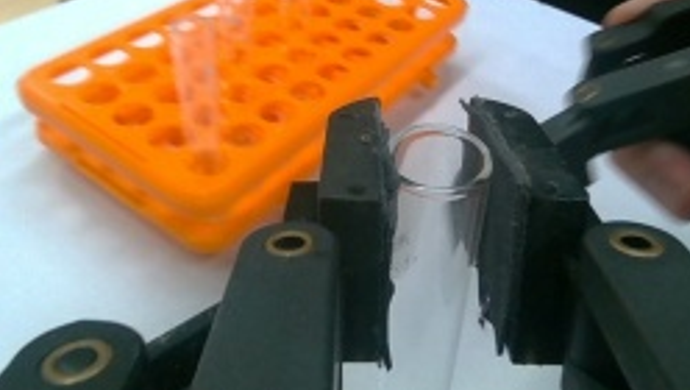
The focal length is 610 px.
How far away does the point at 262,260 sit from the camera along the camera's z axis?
2.88 inches

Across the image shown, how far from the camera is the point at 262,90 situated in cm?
28.9

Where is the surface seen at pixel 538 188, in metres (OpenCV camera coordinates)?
(0.026, -0.001, 0.080)

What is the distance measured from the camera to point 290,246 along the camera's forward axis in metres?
0.08

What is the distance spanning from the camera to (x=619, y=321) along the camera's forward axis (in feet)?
0.21

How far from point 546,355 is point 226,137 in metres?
0.20

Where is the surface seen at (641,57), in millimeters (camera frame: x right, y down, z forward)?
(88, -41, 174)

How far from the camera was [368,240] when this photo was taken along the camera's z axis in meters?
0.08

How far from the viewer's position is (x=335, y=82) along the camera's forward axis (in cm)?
30.9

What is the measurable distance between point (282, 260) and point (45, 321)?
0.21 m

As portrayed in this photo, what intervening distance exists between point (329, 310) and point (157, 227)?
0.24 meters

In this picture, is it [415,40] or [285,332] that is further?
[415,40]

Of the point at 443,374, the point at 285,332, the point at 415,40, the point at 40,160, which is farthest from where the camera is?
the point at 415,40

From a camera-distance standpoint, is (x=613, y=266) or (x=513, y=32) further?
(x=513, y=32)

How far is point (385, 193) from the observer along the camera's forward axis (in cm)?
8.5

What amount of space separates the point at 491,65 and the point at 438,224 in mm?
353

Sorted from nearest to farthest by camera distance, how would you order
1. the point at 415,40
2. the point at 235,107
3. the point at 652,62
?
the point at 652,62 < the point at 235,107 < the point at 415,40

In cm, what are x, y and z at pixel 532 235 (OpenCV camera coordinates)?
(2.5, 0.5, 8.0)

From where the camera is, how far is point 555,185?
81 mm

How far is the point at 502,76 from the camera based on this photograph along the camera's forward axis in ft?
1.34
